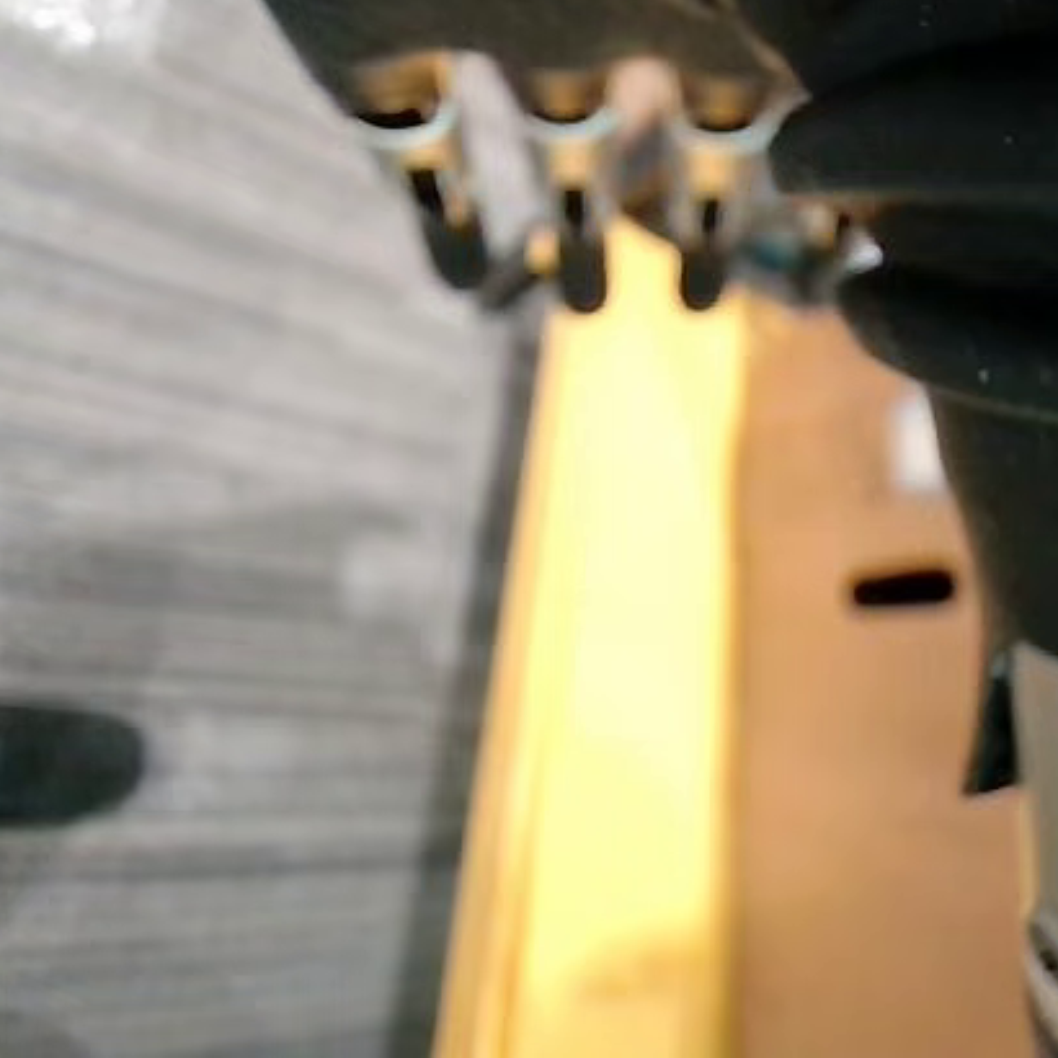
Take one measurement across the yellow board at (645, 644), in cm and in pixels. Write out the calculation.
Real size ~ 15.7 cm
Endpoints: (498, 640), (730, 647)
Size in the image = sqrt((730 - 498)**2 + (647 - 640)**2) = 232 px
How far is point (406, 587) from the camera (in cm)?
60.5
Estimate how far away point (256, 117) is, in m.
0.608
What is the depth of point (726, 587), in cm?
54.2
